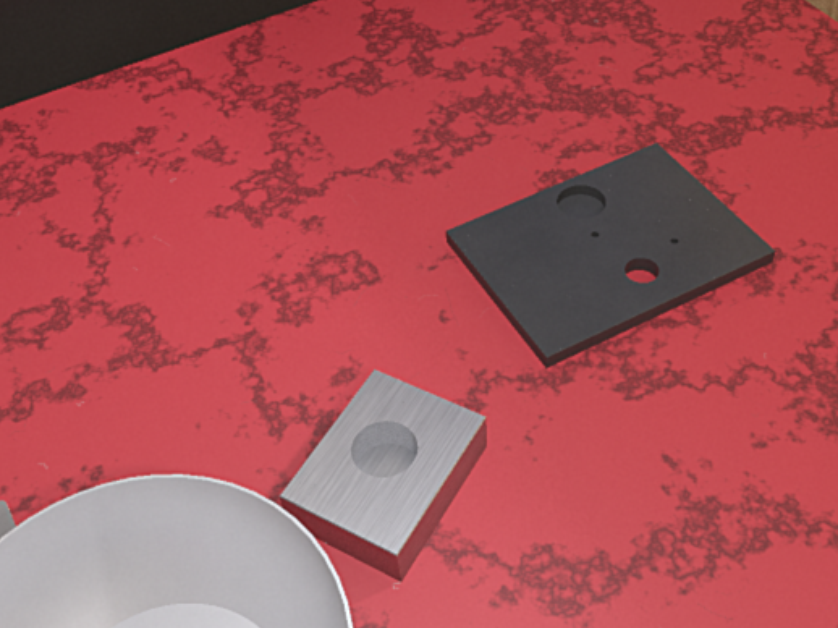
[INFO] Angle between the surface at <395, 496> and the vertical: 90°
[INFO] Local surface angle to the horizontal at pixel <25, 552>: 77°
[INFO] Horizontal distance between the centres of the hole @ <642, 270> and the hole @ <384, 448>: 18.4 cm
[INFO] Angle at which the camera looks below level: 49°
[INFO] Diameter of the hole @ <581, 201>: 2.9 cm
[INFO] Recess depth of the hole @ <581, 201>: 0.7 cm
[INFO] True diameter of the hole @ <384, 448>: 3.1 cm
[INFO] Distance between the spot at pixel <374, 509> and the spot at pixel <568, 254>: 19.7 cm
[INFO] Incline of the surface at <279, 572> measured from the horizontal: 59°
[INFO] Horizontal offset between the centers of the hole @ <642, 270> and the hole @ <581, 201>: 6.3 cm
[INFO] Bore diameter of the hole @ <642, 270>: 1.9 cm
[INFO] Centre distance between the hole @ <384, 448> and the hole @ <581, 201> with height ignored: 21.0 cm
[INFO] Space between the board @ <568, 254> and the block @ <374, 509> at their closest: 5.7 cm
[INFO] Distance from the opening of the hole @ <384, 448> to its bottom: 1.9 cm
